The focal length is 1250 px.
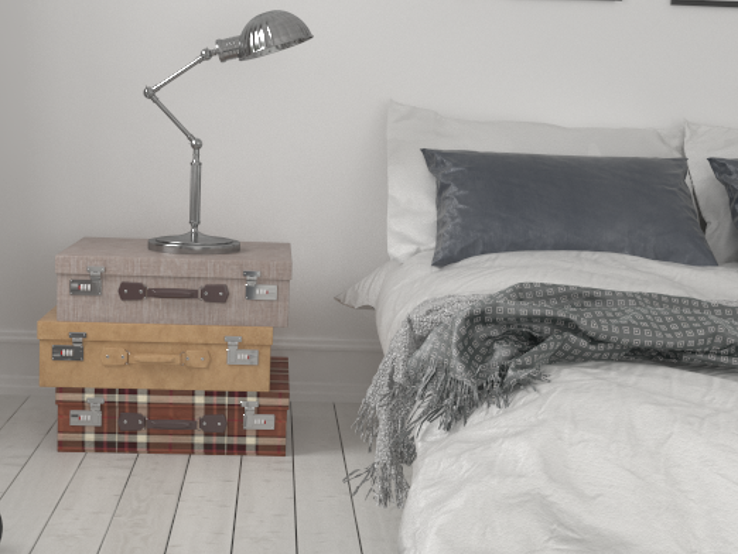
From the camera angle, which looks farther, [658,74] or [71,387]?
[658,74]

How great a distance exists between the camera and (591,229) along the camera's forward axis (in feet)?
11.6

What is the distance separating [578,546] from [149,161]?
255 cm

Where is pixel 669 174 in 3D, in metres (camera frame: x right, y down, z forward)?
(0.89, -0.30, 3.72)

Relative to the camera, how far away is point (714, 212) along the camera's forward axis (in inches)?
154

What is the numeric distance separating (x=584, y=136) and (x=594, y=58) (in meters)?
0.37

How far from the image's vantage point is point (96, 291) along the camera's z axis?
3421mm

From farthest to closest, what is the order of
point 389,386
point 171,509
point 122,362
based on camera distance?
point 122,362 > point 171,509 > point 389,386

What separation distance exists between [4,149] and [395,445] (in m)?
2.03

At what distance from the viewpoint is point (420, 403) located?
2.44 meters

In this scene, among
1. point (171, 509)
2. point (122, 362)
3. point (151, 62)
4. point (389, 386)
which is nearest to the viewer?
point (389, 386)

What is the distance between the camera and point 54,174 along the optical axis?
4.08 meters

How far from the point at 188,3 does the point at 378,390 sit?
5.59 ft

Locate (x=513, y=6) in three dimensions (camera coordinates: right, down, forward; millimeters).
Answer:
(476, -890, 4112)

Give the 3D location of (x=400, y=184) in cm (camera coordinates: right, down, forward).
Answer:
(10, -28, 382)

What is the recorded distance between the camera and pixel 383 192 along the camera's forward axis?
13.7 feet

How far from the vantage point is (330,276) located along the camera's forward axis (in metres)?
4.19

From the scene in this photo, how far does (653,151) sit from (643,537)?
7.53 feet

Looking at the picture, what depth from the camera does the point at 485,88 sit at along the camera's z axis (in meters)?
4.14

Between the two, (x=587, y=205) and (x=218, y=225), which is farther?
(x=218, y=225)

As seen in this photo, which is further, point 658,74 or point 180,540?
point 658,74

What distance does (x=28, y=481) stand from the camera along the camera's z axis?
320 centimetres

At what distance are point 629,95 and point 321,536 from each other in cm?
202
